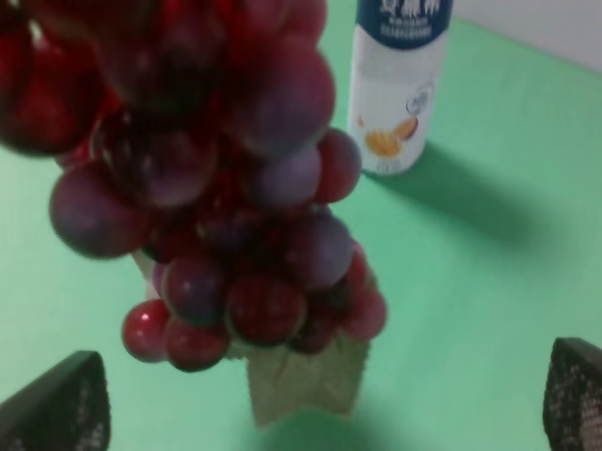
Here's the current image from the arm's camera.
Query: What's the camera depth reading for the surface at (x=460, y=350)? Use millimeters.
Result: 303 mm, roughly.
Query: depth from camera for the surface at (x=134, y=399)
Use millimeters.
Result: Estimated at 287 mm.
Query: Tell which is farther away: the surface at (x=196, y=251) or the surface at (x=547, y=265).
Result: It would be the surface at (x=547, y=265).
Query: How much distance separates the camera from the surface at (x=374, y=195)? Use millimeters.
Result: I'd say 361 mm.
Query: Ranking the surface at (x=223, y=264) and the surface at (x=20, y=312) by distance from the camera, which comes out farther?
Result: The surface at (x=20, y=312), I'd say.
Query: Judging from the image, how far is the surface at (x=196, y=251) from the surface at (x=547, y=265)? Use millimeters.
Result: It comes to 251 mm.
